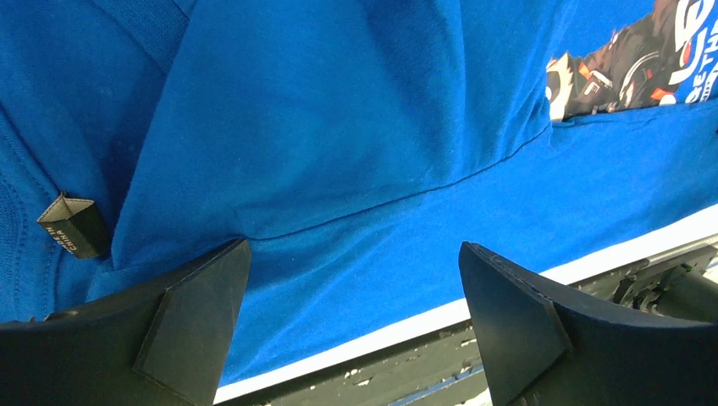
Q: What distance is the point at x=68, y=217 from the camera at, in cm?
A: Maybe 11.2 cm.
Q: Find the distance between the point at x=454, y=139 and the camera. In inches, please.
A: Looks like 6.2 in.
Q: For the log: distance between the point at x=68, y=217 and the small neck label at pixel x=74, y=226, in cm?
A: The distance is about 0.3 cm.
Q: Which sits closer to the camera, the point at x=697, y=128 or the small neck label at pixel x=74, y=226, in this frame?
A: That's the small neck label at pixel x=74, y=226.
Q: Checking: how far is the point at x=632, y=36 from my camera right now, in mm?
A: Somewhere near 198 mm.
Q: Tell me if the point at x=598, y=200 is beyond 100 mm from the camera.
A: Yes
